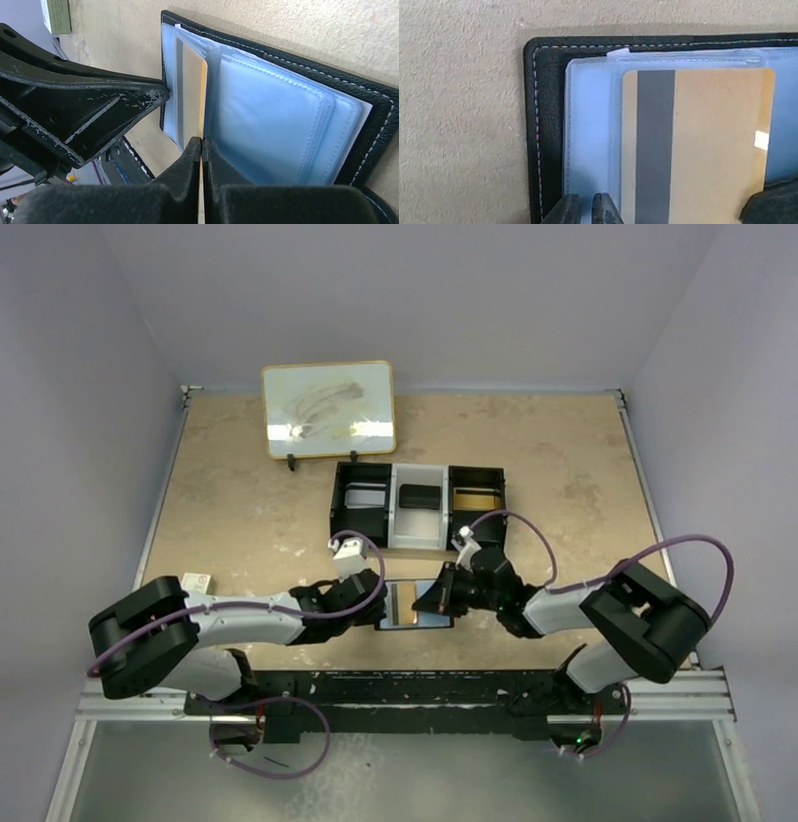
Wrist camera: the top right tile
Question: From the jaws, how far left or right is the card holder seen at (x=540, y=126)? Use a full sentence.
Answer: Laterally, the card holder seen at (x=540, y=126) lies away from the gripper tips by 1.4 cm left.

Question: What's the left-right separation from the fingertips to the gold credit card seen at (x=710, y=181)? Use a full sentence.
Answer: The left/right gap between the gripper fingers and the gold credit card seen at (x=710, y=181) measures 4.6 cm right.

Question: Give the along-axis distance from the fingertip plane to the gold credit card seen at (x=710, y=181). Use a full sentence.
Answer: Counting only the direction the gripper points, the gold credit card seen at (x=710, y=181) is ahead of the jaw tips by 1.4 cm.

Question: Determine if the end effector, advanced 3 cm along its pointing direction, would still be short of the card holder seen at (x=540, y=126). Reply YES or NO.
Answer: NO

